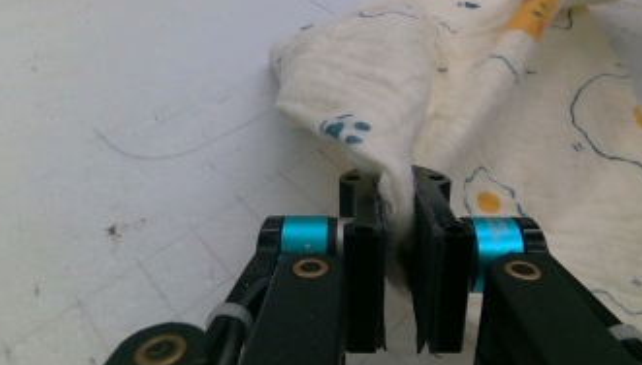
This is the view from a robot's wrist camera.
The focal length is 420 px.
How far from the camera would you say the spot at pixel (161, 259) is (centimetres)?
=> roughly 14.4 cm
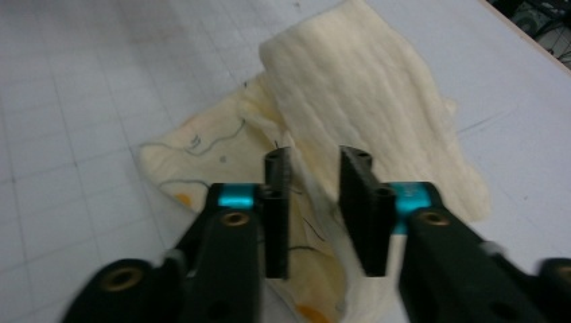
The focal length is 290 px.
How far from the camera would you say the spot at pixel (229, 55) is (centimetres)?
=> roughly 20.2 cm
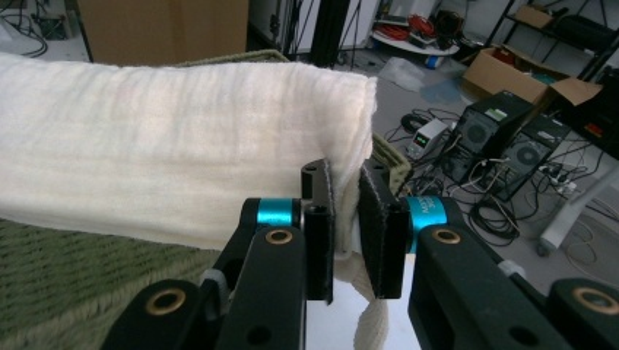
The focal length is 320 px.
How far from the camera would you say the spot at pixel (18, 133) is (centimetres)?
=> roughly 13.3 cm
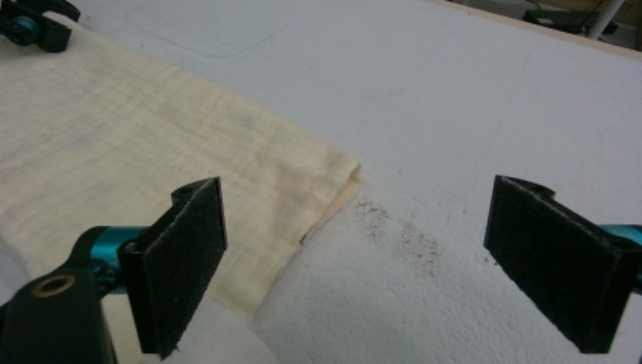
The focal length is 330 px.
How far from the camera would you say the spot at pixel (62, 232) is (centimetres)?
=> roughly 16.1 cm
